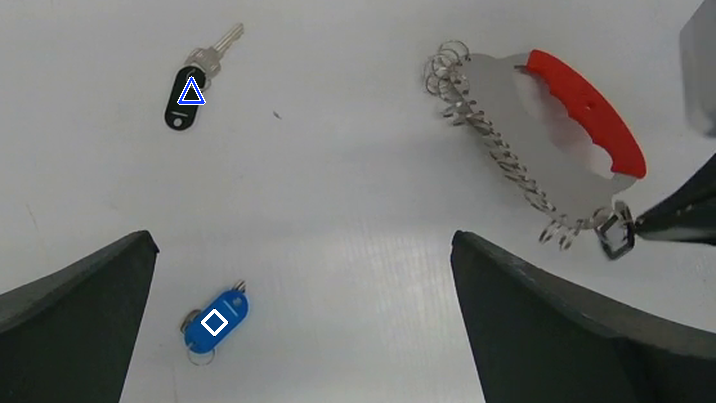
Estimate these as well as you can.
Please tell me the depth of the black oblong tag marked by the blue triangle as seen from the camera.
The depth is 0.36 m.
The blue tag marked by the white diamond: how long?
Roughly 0.05 m at its longest.
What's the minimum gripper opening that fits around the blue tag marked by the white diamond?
Close to 0.02 m.
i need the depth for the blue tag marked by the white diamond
Somewhere near 0.33 m.
